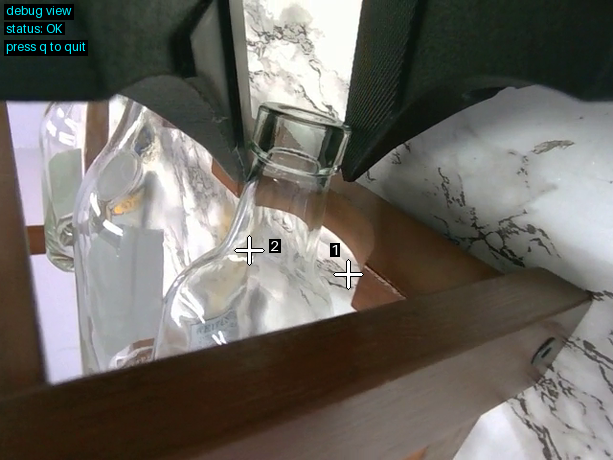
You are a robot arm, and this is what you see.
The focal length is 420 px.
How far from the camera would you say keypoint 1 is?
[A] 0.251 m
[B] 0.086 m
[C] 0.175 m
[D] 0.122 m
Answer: C
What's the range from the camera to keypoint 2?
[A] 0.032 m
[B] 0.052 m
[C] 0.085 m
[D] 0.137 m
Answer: D
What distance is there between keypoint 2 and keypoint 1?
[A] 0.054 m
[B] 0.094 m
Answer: A
